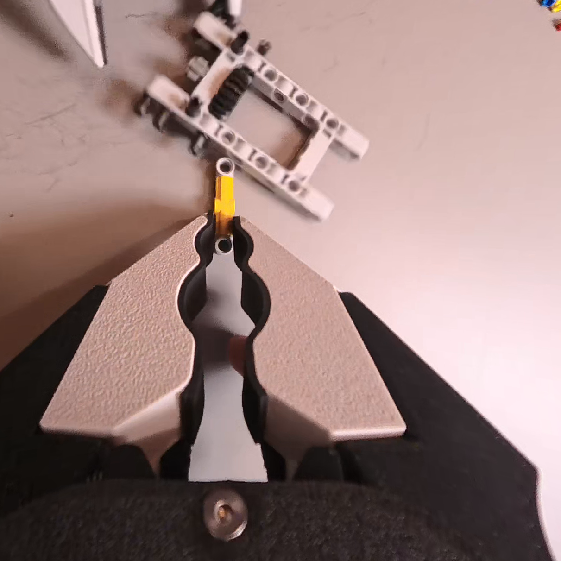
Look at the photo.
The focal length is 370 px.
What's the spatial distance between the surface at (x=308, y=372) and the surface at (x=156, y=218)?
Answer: 3.9 inches
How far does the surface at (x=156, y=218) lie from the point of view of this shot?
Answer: 5.8 inches
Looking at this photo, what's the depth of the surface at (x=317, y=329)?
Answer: 3.4 inches
